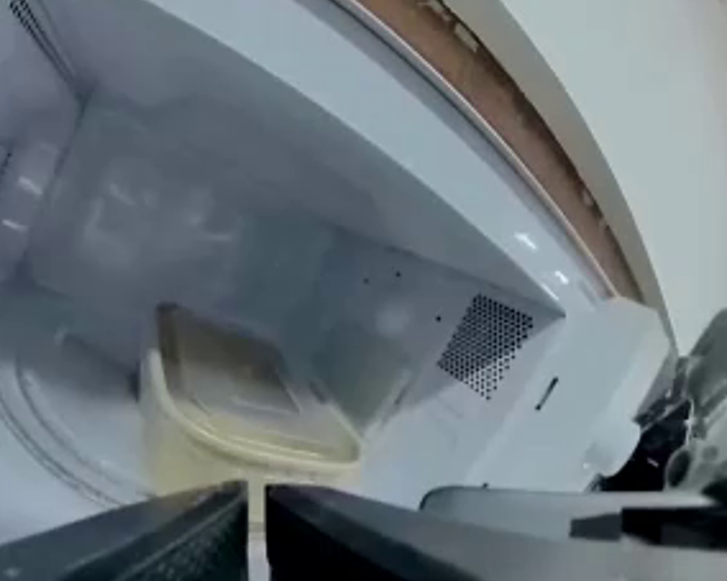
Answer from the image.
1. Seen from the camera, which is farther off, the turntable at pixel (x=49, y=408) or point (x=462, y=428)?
My answer is point (x=462, y=428).
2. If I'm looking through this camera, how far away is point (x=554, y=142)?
Close to 910 millimetres.
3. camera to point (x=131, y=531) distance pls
Maybe 61 millimetres.
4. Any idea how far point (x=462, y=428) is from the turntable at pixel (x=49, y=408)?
About 241 millimetres.
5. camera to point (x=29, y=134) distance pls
The depth is 194 millimetres.
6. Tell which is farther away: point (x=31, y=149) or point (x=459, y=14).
It would be point (x=459, y=14).
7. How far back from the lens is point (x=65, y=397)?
That's 163 millimetres.
